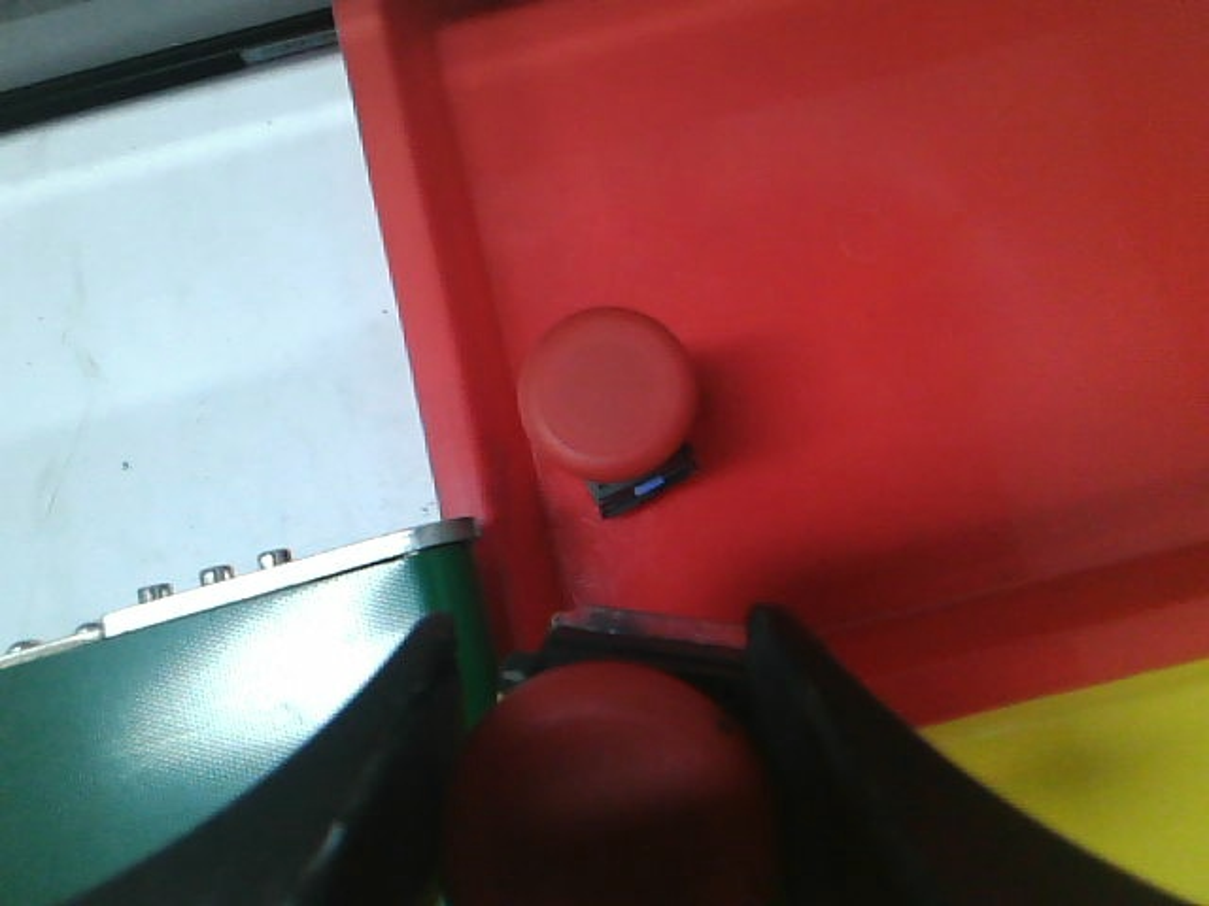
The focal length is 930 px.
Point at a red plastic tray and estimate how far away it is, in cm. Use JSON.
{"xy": [913, 225], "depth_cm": 28.0}
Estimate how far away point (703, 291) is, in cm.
28.0
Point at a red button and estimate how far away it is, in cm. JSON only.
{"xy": [607, 378], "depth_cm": 19.7}
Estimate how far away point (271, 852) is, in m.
0.07
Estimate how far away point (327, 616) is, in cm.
20.1
